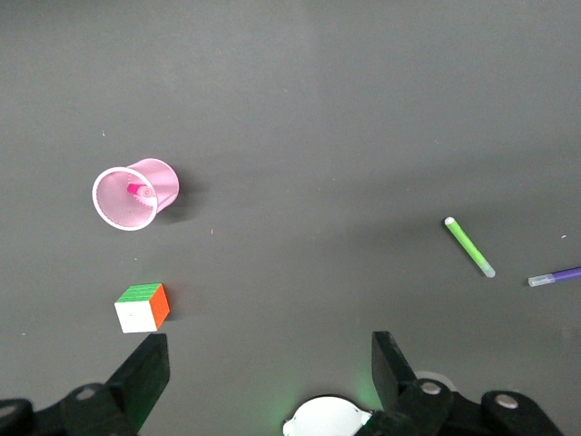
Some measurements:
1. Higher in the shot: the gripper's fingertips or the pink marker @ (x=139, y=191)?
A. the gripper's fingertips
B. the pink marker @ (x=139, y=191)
B. the pink marker @ (x=139, y=191)
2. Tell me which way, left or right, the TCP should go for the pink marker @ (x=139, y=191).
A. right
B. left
B. left
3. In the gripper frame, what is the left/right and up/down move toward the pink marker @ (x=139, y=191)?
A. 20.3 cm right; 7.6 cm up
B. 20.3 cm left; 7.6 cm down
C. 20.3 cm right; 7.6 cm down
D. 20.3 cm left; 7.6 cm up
D. 20.3 cm left; 7.6 cm up
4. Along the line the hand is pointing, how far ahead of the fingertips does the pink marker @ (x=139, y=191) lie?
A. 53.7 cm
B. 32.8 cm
B. 32.8 cm
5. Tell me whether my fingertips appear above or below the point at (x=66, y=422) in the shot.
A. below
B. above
B. above
